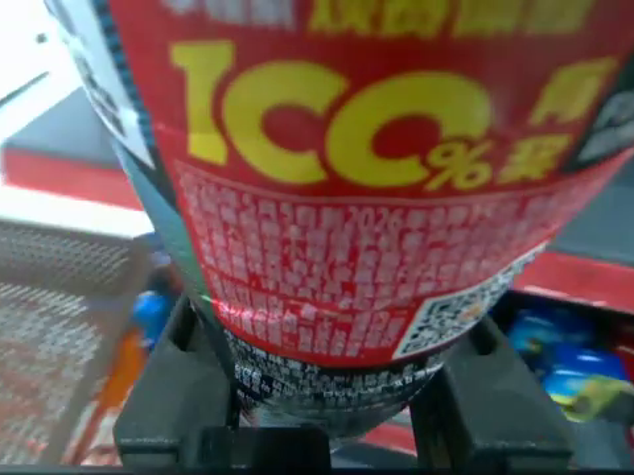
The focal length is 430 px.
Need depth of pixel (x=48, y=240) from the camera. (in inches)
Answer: Somewhere near 17.3 in.
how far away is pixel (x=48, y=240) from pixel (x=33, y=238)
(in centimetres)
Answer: Just about 1.6 cm.
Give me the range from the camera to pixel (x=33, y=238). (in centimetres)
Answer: The depth is 43.8 cm.
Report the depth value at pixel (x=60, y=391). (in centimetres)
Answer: Pixel (x=60, y=391) sits about 38.6 cm away.
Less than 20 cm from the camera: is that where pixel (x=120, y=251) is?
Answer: No.
